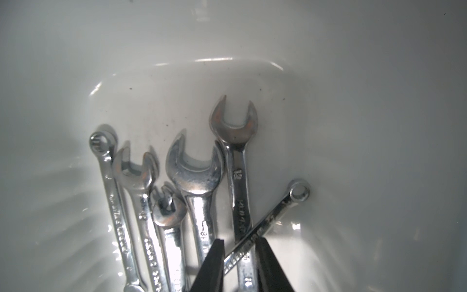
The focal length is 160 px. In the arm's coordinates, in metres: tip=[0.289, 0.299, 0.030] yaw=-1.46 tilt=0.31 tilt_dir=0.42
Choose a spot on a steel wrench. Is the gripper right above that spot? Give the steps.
Steel wrench: at (169, 209)
Spot straight below the gripper: (238, 229)
Gap right in the image ≈ -0.047 m
Gap up in the image ≈ 0.009 m
Image right, in the arm's axes = (cos(yaw), sin(yaw)) = (cos(-1.46), sin(-1.46)) = (0.111, -0.994)
Image up, in the arm's axes = (-sin(yaw), cos(yaw)) = (0.994, 0.111)
Move = gap right × image right + gap up × image up = -0.047 × (0.111, -0.994) + 0.009 × (0.994, 0.111) = (0.004, 0.048) m
Goal = tip + move = (0.289, 0.299) + (0.004, 0.048) = (0.293, 0.347) m
Length of the move = √(0.004² + 0.048²) = 0.048 m
Lined up (within 0.02 m)? 0.048 ≥ 0.02, so no
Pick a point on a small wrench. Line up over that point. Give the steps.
Small wrench: at (137, 180)
Spot straight below the gripper: (238, 229)
Gap right in the image ≈ -0.065 m
Gap up in the image ≈ 0.029 m
Image right, in the arm's axes = (cos(yaw), sin(yaw)) = (cos(-1.46), sin(-1.46)) = (0.111, -0.994)
Image up, in the arm's axes = (-sin(yaw), cos(yaw)) = (0.994, 0.111)
Move = gap right × image right + gap up × image up = -0.065 × (0.111, -0.994) + 0.029 × (0.994, 0.111) = (0.022, 0.068) m
Goal = tip + move = (0.289, 0.299) + (0.022, 0.068) = (0.311, 0.367) m
Length of the move = √(0.022² + 0.068²) = 0.071 m
Already lined up (within 0.02 m)? 0.071 ≥ 0.02, so no
